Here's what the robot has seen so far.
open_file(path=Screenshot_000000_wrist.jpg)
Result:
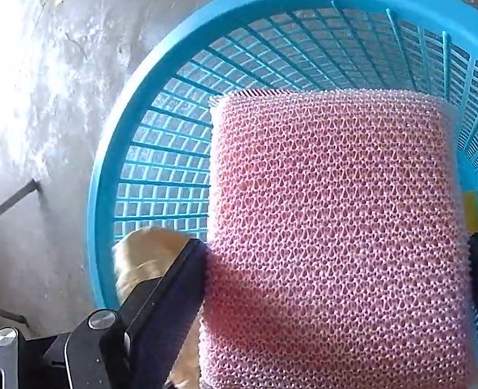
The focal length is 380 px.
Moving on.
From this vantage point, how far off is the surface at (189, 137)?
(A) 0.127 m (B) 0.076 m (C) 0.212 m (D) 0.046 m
(C) 0.212 m

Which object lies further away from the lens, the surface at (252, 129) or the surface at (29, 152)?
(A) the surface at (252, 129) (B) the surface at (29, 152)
(B) the surface at (29, 152)

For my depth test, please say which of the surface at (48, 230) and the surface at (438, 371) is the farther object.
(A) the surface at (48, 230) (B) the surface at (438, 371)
(A) the surface at (48, 230)

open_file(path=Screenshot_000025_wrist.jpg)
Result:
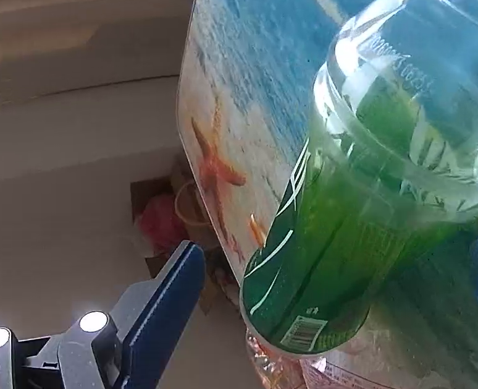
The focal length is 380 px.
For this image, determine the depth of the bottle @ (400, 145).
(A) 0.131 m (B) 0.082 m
(B) 0.082 m

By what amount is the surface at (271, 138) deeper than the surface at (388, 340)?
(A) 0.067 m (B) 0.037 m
(A) 0.067 m

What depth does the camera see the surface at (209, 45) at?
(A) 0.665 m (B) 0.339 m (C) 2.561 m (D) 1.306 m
(B) 0.339 m

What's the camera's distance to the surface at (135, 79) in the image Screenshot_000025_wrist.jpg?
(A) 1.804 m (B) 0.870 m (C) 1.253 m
(C) 1.253 m

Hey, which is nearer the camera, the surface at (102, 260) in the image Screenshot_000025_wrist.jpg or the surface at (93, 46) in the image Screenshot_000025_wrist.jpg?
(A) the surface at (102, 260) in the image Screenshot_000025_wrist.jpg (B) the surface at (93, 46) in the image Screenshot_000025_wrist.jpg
(B) the surface at (93, 46) in the image Screenshot_000025_wrist.jpg

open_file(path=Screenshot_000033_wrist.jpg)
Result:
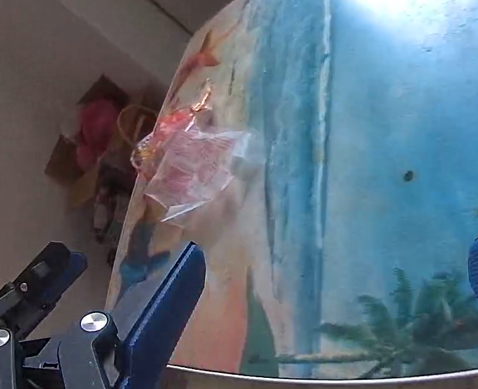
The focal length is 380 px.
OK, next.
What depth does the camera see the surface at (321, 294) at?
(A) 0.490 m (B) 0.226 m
(B) 0.226 m

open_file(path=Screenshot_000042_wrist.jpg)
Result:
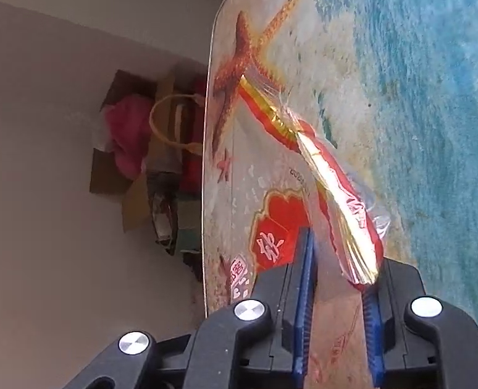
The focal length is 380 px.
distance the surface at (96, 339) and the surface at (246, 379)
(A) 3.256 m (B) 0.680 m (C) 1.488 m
(C) 1.488 m

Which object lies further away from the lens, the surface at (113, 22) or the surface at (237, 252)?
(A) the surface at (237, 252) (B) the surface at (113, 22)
(B) the surface at (113, 22)

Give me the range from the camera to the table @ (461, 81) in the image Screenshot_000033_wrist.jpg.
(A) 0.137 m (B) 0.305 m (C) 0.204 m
(C) 0.204 m

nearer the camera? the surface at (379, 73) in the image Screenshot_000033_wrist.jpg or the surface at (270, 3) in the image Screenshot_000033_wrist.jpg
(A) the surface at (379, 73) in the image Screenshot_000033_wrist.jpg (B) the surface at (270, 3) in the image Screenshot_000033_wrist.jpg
(A) the surface at (379, 73) in the image Screenshot_000033_wrist.jpg

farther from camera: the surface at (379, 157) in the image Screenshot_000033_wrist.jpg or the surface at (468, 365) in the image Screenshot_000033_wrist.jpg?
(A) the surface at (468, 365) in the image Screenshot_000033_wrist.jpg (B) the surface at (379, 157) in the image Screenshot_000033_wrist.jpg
(B) the surface at (379, 157) in the image Screenshot_000033_wrist.jpg

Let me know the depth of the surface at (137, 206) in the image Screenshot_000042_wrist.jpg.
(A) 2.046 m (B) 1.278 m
(B) 1.278 m

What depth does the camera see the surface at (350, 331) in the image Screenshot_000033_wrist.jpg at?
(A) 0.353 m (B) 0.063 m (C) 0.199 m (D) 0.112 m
(C) 0.199 m

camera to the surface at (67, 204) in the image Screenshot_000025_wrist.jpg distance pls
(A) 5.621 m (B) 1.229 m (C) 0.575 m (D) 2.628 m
(B) 1.229 m

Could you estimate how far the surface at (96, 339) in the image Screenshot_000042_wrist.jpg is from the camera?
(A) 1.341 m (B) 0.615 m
(A) 1.341 m

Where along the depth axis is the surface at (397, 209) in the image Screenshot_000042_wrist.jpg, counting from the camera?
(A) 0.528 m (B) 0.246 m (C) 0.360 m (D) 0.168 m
(D) 0.168 m

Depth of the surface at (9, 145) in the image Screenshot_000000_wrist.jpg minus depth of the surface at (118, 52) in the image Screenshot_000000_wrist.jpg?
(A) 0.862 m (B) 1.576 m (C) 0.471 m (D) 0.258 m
(D) 0.258 m

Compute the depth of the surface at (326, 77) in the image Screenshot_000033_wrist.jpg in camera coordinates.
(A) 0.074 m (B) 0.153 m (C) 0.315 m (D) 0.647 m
(C) 0.315 m

